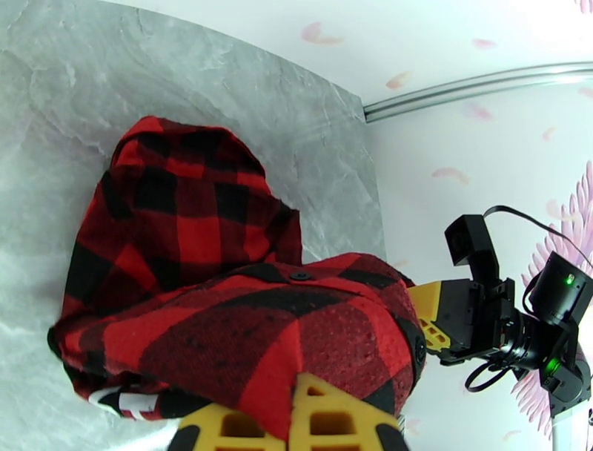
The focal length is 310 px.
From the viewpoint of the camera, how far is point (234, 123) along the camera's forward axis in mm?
320

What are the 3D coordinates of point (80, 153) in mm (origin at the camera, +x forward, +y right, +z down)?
(192, -161, -60)

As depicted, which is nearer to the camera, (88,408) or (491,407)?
(88,408)

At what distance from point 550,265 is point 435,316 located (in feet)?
0.475

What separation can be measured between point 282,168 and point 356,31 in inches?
8.53

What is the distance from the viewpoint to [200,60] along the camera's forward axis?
287 mm

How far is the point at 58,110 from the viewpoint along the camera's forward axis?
0.570ft

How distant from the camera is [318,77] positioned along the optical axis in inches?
18.34

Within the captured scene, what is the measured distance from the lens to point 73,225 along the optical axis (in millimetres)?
186

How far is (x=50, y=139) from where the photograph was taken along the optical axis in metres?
0.171

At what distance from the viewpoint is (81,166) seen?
19.3 centimetres

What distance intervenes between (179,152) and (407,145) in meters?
0.507

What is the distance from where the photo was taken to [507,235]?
0.493 meters

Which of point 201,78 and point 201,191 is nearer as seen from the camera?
point 201,191

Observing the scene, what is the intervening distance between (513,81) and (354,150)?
0.366 metres

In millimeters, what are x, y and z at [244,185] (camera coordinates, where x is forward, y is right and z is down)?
(302, -45, -46)

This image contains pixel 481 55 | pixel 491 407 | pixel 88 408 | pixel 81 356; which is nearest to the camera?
pixel 81 356

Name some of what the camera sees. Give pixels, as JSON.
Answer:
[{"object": "cloth", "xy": [222, 297]}]
